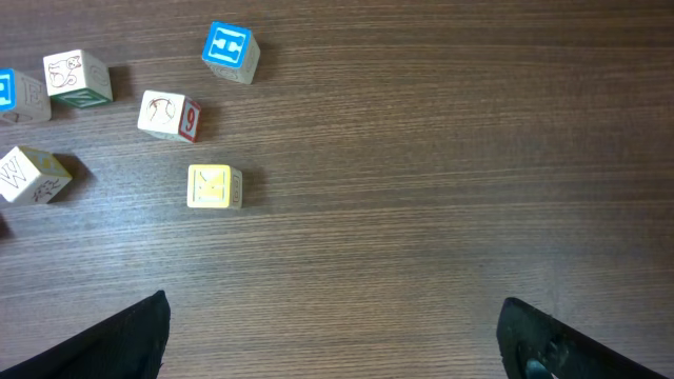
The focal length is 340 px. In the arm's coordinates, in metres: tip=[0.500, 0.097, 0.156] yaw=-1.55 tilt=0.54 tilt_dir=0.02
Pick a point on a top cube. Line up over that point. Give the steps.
Top cube: pixel (230, 56)
Where the gripper would land: (334, 258)
Gap right in the picture ≈ -0.076 m
Gap up in the picture ≈ 0.147 m
Picture right, in the arm's axes = (cos(yaw), sin(yaw)) = (cos(-1.55), sin(-1.55)) = (0.021, -1.000)
Picture up, in the arm's axes = (-sin(yaw), cos(yaw)) = (1.000, 0.021)
Move = gap right × picture right + gap up × picture up = -0.076 × (0.021, -1.000) + 0.147 × (1.000, 0.021) = (0.145, 0.079) m
Target = tip + move = (0.500, 0.097) + (0.145, 0.079) = (0.645, 0.176) m
Distance to move = √(0.145² + 0.079²) = 0.165 m
Lined up before the move (within 0.02 m)? 0.165 ≥ 0.02, so no
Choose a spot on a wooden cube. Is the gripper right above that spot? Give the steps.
Wooden cube: pixel (76, 73)
Where the gripper would land: (334, 258)
Gap right in the picture ≈ -0.189 m
Gap up in the picture ≈ 0.135 m
Picture right, in the arm's axes = (cos(yaw), sin(yaw)) = (cos(-1.55), sin(-1.55)) = (0.021, -1.000)
Picture up, in the arm's axes = (-sin(yaw), cos(yaw)) = (1.000, 0.021)
Move = gap right × picture right + gap up × picture up = -0.189 × (0.021, -1.000) + 0.135 × (1.000, 0.021) = (0.131, 0.192) m
Target = tip + move = (0.500, 0.097) + (0.131, 0.192) = (0.631, 0.289) m
Distance to move = √(0.131² + 0.192²) = 0.232 m
Lined up (within 0.02 m)? 0.232 ≥ 0.02, so no
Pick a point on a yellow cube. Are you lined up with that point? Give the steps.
Yellow cube: pixel (216, 179)
Where the gripper would land: (334, 258)
Gap right in the picture ≈ -0.082 m
Gap up in the picture ≈ 0.057 m
Picture right, in the arm's axes = (cos(yaw), sin(yaw)) = (cos(-1.55), sin(-1.55)) = (0.021, -1.000)
Picture up, in the arm's axes = (-sin(yaw), cos(yaw)) = (1.000, 0.021)
Move = gap right × picture right + gap up × picture up = -0.082 × (0.021, -1.000) + 0.057 × (1.000, 0.021) = (0.055, 0.083) m
Target = tip + move = (0.500, 0.097) + (0.055, 0.083) = (0.555, 0.180) m
Distance to move = √(0.055² + 0.083²) = 0.100 m
Lined up (within 0.02 m)? 0.100 ≥ 0.02, so no
